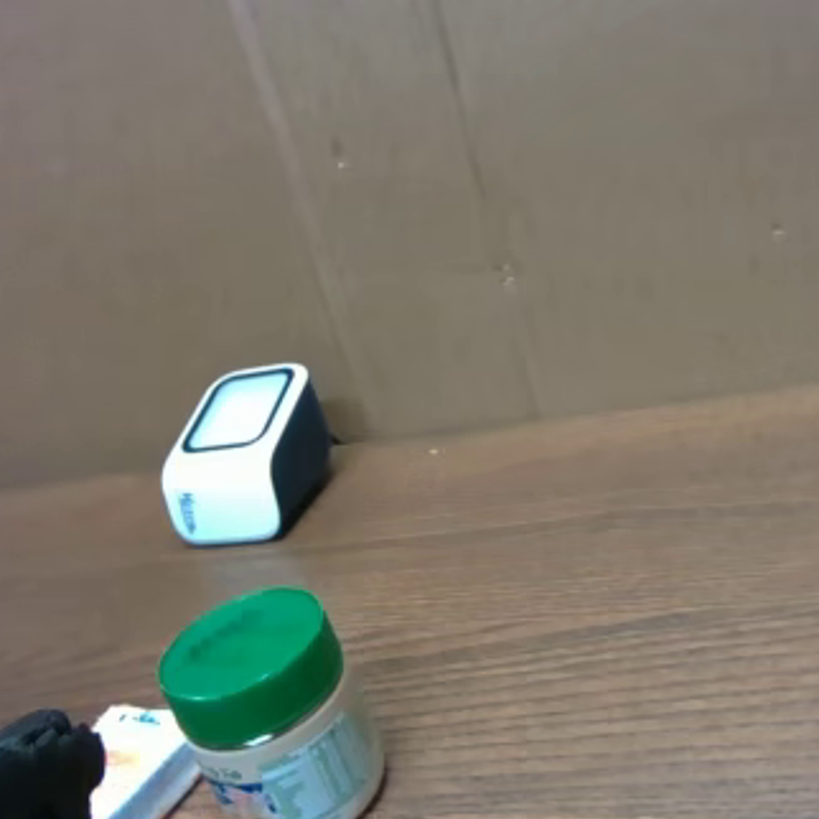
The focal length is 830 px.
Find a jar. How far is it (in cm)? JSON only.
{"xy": [258, 682], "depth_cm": 29.1}
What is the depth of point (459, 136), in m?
0.57
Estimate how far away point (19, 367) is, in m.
0.76
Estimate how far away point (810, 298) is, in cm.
57.7
